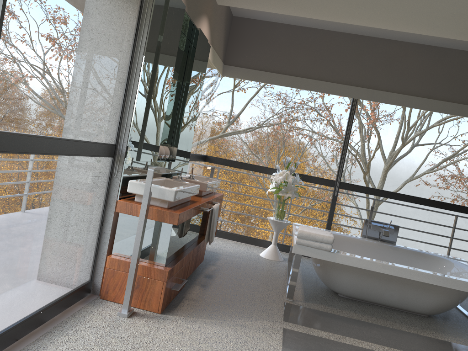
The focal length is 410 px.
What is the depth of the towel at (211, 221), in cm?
373.5
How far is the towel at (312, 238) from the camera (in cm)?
365.1
